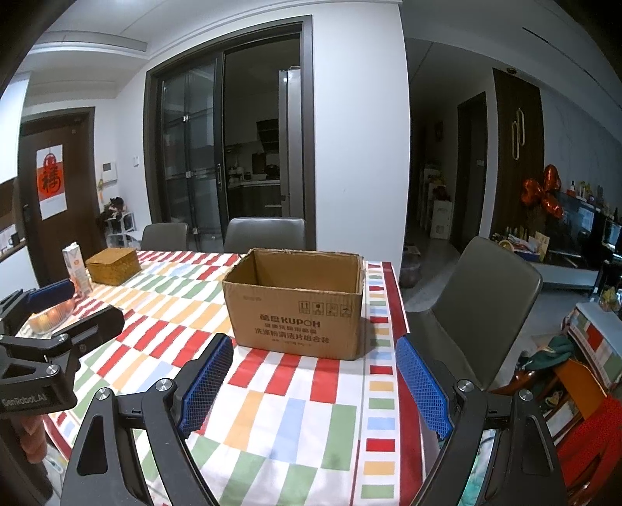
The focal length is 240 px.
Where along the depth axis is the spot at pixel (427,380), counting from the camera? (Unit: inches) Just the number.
3.2
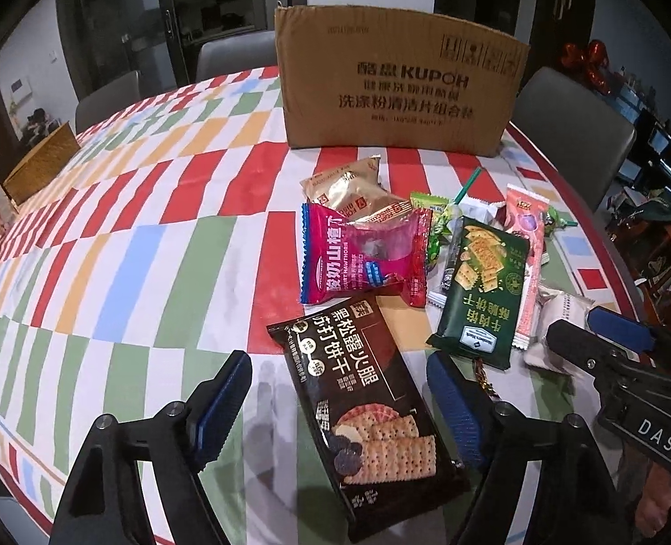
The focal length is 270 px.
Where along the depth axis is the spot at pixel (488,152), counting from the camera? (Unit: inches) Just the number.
10.0
